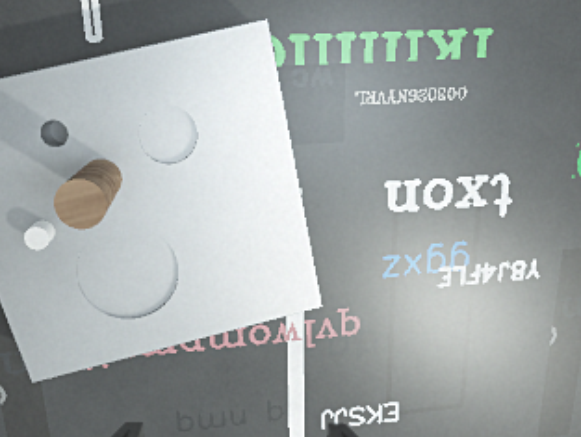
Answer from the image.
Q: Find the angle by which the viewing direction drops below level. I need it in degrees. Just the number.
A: 72
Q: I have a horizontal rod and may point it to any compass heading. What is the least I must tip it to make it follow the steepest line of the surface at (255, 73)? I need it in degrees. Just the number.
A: 0
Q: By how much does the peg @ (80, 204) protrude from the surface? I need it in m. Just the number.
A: 0.06
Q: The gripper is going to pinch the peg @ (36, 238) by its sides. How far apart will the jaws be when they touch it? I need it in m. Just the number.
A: 0.01
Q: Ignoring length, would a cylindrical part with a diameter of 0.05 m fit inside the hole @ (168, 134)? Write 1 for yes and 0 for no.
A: 0
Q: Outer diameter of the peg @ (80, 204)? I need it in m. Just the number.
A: 0.02
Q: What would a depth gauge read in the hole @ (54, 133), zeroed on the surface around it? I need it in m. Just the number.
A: 0.02
